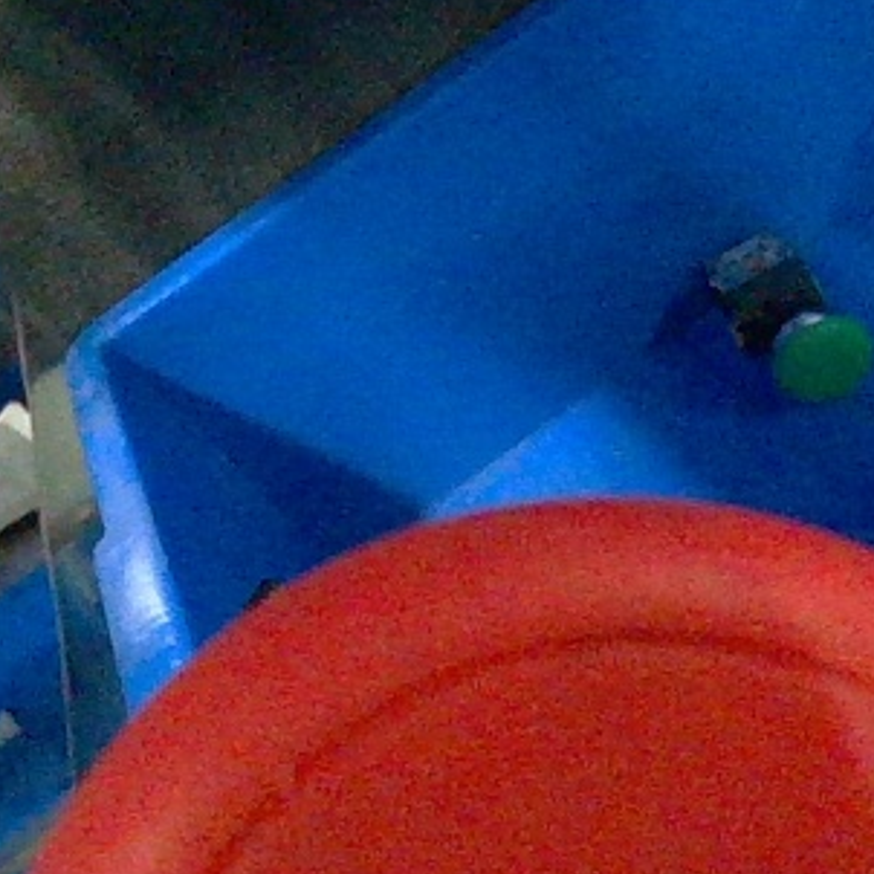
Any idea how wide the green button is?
The green button measures 39 mm across.
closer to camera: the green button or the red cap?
The nearer to the camera, of the green button and the red cap, is the red cap.
